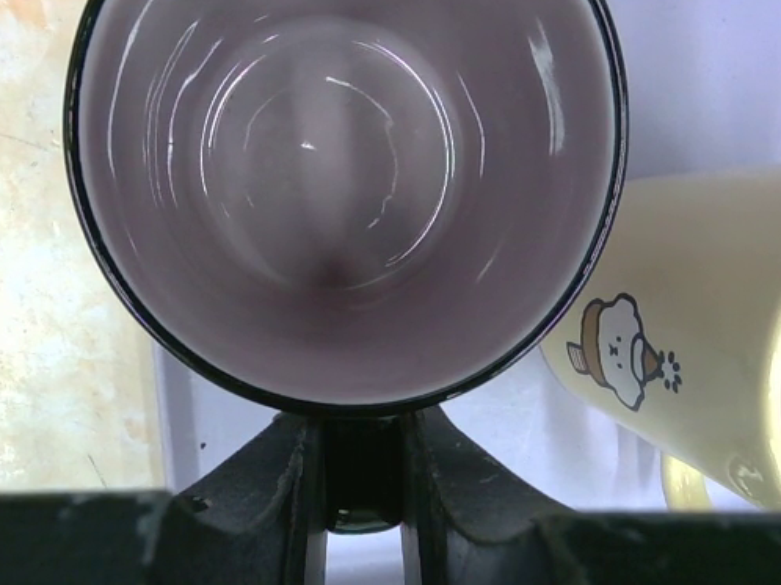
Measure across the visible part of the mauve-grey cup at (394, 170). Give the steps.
True size ≈ 8.4 cm
Edges: (69, 170), (623, 170)
Size in the image = 623 - 69 = 554 px
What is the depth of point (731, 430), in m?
0.11
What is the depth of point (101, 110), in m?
0.09
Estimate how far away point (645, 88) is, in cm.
19.2
